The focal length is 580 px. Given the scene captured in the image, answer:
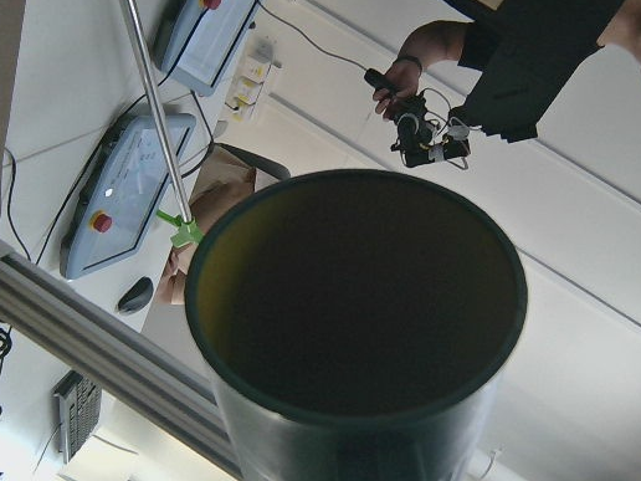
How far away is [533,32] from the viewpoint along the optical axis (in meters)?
0.89

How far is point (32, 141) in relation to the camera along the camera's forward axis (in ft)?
2.37

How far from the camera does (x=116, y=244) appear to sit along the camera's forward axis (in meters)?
1.04

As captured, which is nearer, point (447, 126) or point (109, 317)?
point (109, 317)

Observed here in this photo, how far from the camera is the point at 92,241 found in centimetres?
94.8

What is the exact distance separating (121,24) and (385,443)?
768 millimetres

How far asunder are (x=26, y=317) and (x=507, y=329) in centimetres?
53.3

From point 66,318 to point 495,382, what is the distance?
1.657ft

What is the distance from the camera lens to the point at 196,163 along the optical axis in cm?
126.1

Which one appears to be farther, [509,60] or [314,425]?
[509,60]

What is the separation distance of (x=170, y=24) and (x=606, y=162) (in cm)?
178.3

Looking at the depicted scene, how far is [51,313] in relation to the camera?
1.799 ft

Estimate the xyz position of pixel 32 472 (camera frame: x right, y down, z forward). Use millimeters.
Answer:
(-686, 555, 1391)

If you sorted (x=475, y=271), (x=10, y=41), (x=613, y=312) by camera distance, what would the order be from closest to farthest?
(x=475, y=271) < (x=10, y=41) < (x=613, y=312)

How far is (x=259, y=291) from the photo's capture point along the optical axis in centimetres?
17.2

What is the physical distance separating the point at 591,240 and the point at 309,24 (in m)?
1.40

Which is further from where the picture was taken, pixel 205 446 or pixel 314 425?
pixel 205 446

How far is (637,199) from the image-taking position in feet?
6.96

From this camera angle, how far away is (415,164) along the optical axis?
42.17 inches

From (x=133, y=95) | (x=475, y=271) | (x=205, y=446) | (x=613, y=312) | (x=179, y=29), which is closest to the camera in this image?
(x=475, y=271)

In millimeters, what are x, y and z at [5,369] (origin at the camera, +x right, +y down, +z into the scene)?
(-516, 212, 960)

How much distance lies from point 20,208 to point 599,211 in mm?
2038

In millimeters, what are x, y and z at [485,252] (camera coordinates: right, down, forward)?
(43, 3, 151)
